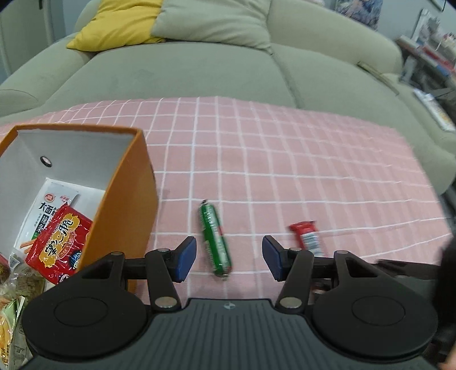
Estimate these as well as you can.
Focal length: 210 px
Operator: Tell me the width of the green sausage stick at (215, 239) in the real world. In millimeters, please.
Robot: That'd be about 21 mm.
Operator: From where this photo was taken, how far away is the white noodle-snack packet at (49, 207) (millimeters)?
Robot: Depth: 213 mm.
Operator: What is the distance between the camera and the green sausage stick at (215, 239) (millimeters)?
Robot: I'd say 220 mm.
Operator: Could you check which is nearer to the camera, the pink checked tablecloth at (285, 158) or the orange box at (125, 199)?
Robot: The closer one is the orange box.
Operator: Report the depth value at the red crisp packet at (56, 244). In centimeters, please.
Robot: That's 15.1 cm.
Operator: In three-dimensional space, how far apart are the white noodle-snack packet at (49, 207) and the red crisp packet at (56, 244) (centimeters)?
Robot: Around 10.4 cm.
